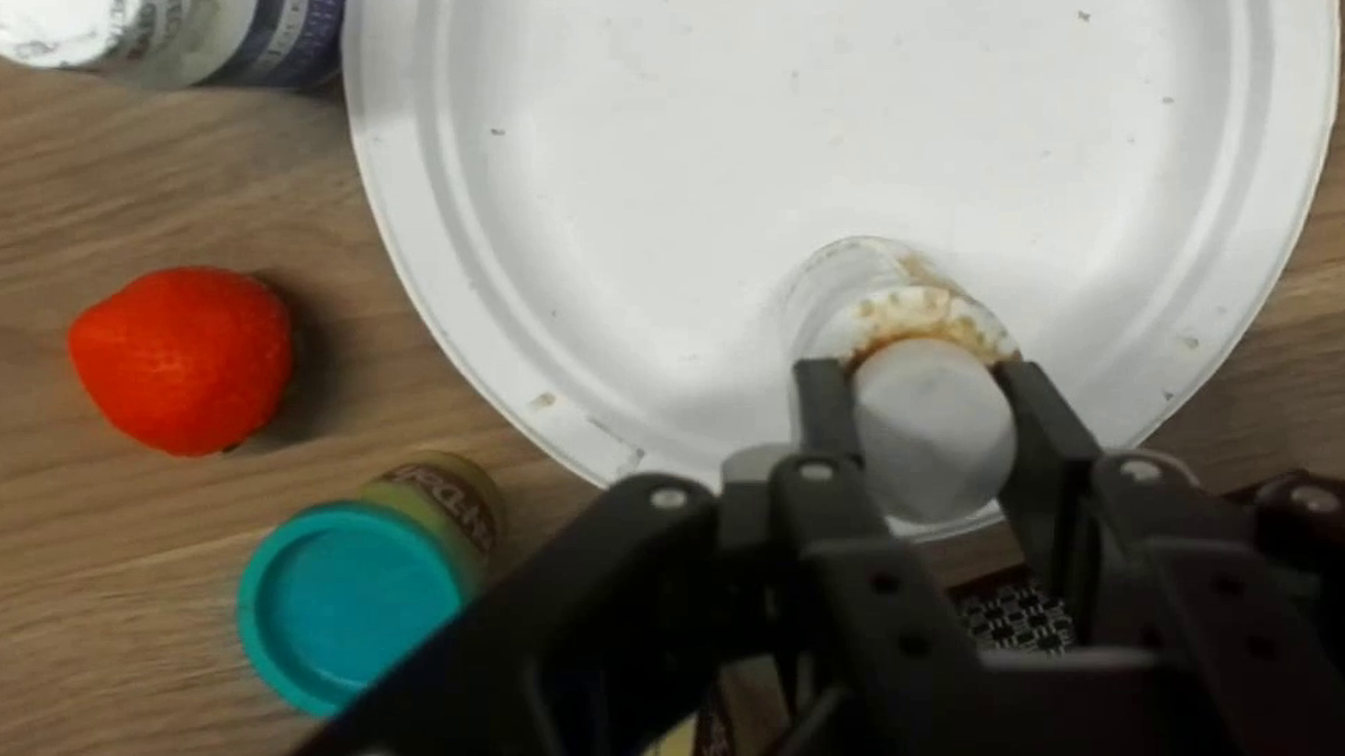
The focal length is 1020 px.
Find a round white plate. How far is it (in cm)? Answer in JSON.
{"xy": [766, 18], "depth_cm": 24.1}
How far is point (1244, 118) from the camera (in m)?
0.226
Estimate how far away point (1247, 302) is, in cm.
23.0
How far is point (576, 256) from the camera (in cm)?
25.6
